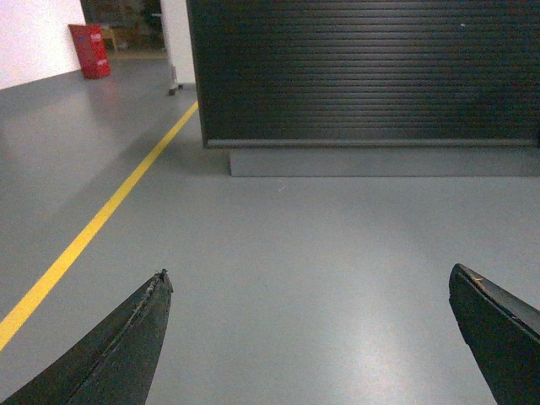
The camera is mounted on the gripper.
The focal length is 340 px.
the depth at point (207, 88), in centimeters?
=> I'd say 135.6cm.
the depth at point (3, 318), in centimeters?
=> I'd say 78.9cm.
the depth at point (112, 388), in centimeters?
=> I'd say 7.1cm.
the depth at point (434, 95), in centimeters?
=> I'd say 127.5cm.
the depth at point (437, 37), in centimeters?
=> I'd say 117.8cm.
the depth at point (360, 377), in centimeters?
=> I'd say 69.2cm.
